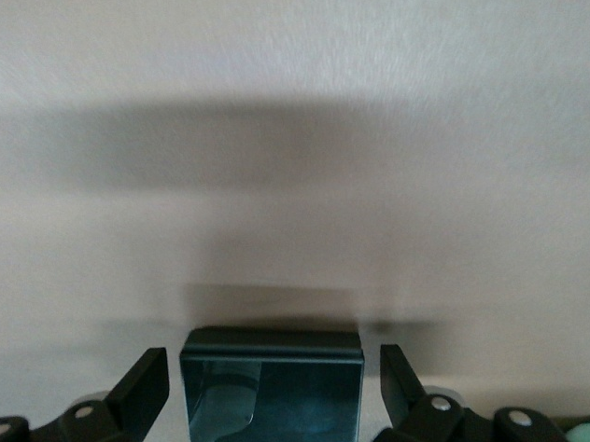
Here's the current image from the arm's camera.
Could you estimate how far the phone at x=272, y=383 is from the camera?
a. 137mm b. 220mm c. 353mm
a
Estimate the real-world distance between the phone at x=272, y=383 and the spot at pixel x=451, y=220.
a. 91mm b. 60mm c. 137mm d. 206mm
a
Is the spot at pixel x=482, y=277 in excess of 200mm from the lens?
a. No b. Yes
a
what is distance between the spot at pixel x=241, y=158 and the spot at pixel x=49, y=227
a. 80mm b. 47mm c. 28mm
a
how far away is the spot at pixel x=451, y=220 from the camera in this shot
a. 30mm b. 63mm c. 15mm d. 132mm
d
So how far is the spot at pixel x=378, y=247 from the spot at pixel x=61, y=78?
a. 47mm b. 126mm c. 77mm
b
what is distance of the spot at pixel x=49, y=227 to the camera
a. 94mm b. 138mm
b
